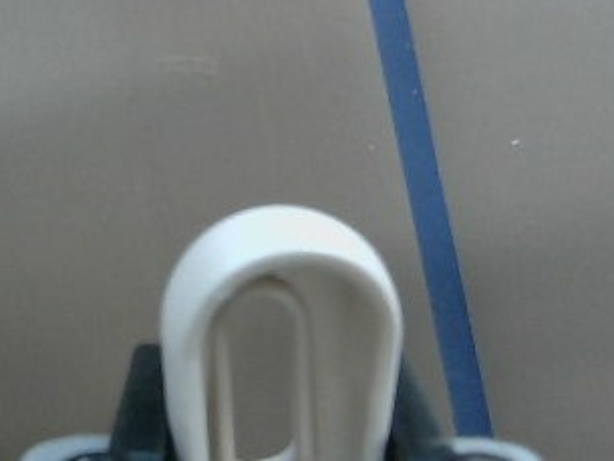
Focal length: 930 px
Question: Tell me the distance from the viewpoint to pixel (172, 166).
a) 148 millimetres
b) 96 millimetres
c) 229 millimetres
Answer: c

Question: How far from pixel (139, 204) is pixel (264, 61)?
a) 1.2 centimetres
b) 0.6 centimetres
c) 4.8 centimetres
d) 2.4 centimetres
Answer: c

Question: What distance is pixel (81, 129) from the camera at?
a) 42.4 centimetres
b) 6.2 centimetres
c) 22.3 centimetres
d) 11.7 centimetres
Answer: c

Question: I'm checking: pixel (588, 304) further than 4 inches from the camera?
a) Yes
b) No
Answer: a

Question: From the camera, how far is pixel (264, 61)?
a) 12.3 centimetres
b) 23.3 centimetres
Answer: b

